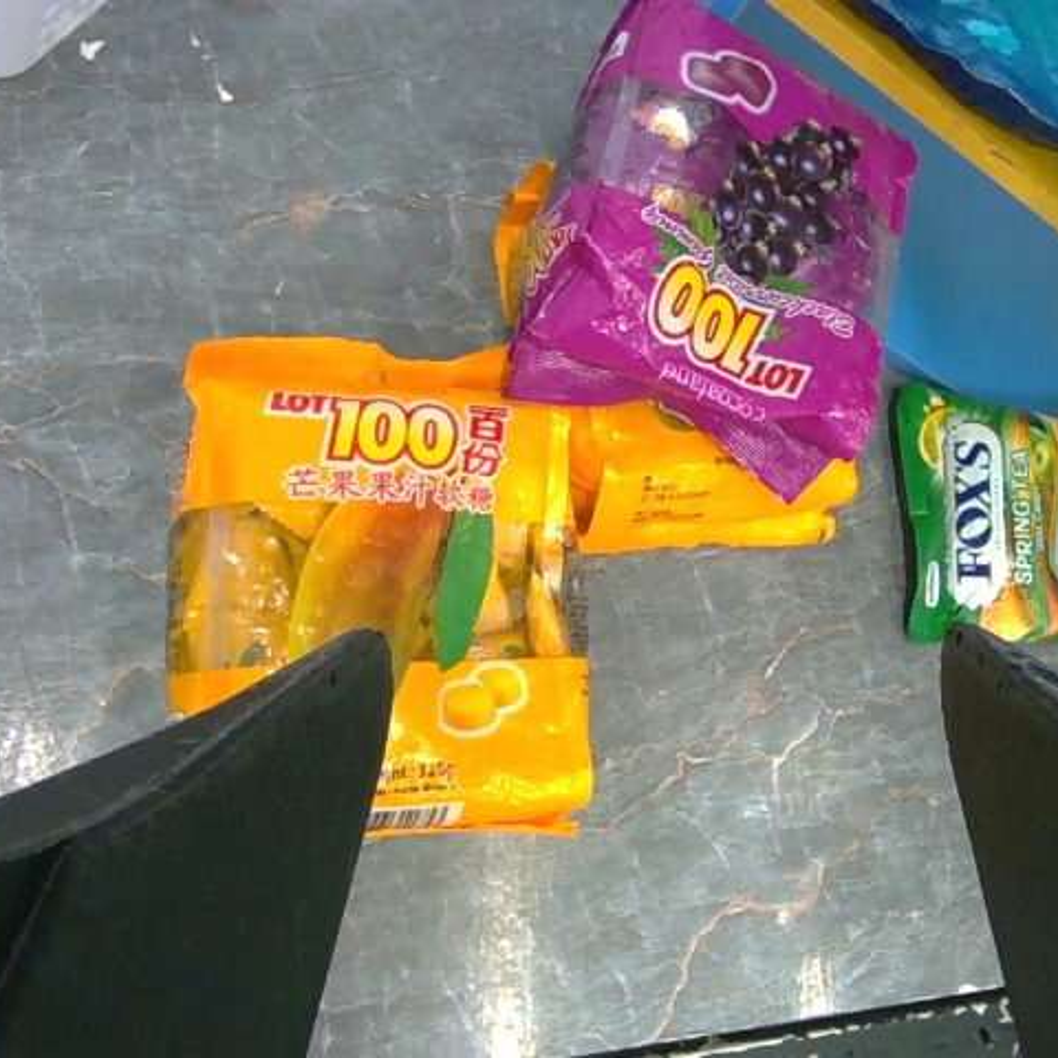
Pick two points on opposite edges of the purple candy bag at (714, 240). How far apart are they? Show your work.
True size ≈ 12.9 cm
Opposite edges: (558, 183), (885, 302)
Size in pixels = √((885 - 558)² + (302 - 183)²) = 348 px
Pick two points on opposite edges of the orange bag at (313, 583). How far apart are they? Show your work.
True size ≈ 13.0 cm
Opposite edges: (173, 581), (570, 587)
Size in pixels = √((570 - 173)² + (587 - 581)²) = 397 px
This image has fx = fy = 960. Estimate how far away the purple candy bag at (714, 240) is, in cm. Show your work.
Depth = focal length × true size / size in pixels = 960 × 12.9 / 348 = 35.6 cm
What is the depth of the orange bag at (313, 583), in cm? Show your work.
Depth = focal length × true size / size in pixels = 960 × 13.0 / 397 = 31.4 cm
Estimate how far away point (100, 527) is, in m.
0.329
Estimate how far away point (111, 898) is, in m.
0.075
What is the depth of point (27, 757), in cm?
30.5
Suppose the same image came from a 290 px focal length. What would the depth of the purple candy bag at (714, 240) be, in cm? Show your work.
Depth = focal length × true size / size in pixels = 290 × 12.9 / 348 = 10.8 cm
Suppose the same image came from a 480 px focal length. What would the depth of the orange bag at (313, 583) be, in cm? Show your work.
Depth = focal length × true size / size in pixels = 480 × 13.0 / 397 = 15.7 cm
